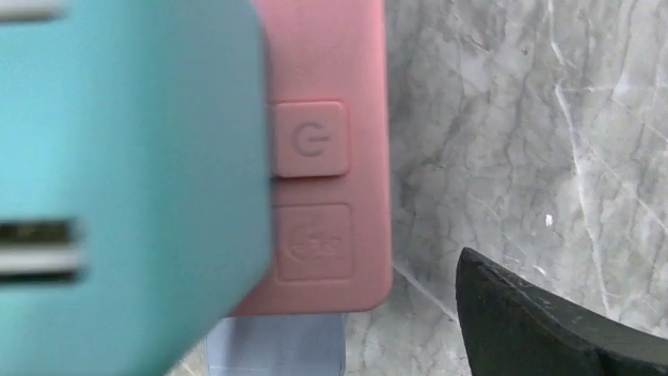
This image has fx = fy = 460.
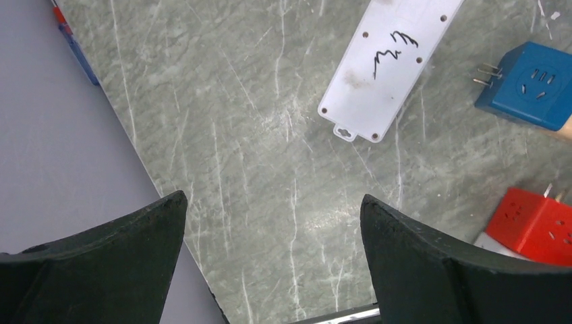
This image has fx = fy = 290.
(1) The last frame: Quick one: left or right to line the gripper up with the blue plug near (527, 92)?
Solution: Right
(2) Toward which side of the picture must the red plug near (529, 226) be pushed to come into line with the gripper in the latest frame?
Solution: Left
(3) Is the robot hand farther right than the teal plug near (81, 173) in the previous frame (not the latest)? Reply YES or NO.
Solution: YES
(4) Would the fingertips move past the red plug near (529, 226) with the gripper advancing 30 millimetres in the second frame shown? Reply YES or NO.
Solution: NO
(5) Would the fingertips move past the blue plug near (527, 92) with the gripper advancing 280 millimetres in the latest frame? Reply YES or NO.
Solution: YES
